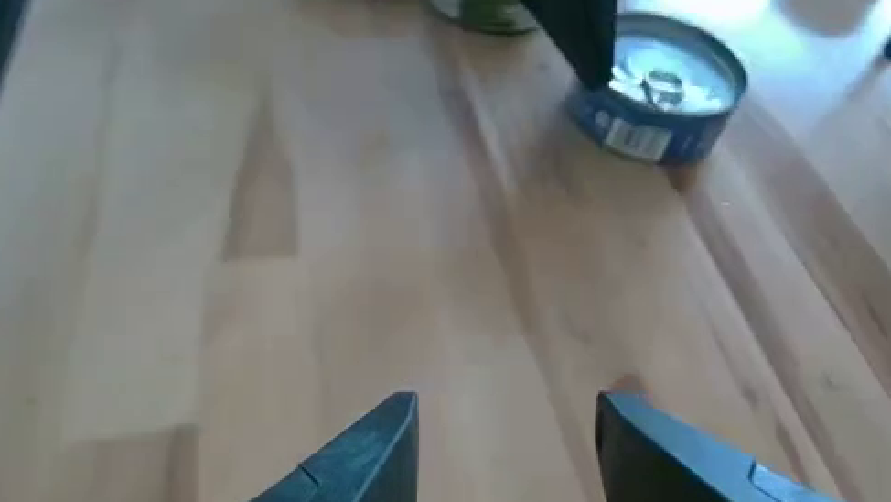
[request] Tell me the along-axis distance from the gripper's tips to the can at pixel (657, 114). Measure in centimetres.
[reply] 20.1 centimetres
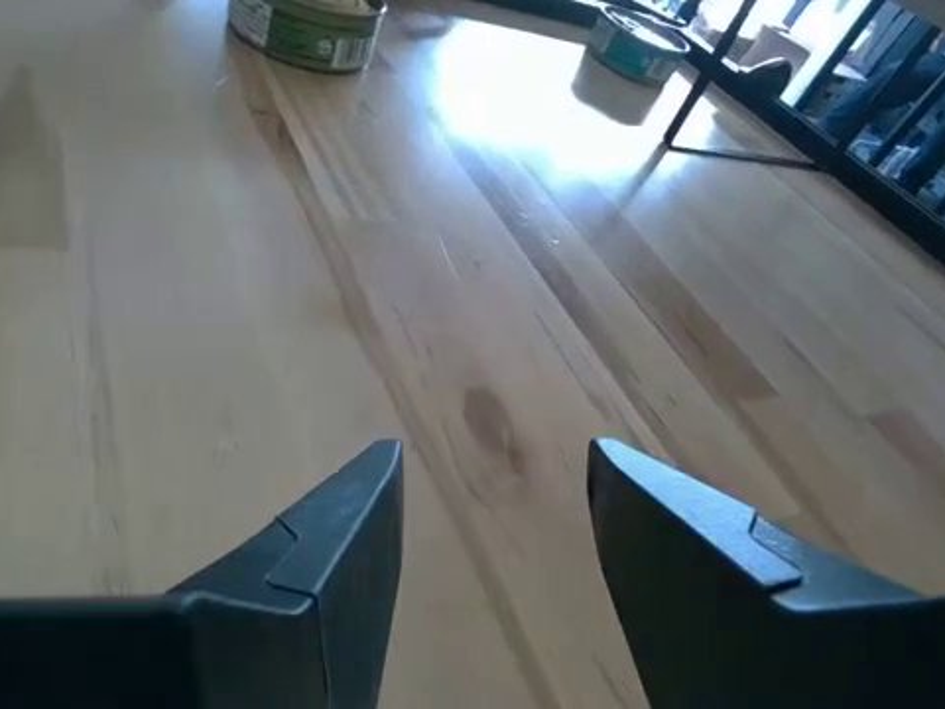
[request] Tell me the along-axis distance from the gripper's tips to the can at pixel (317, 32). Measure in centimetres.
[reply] 28.0 centimetres
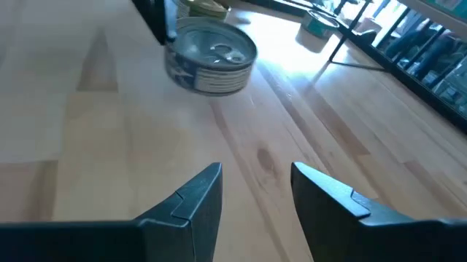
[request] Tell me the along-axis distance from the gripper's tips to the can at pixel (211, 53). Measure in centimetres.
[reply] 11.7 centimetres
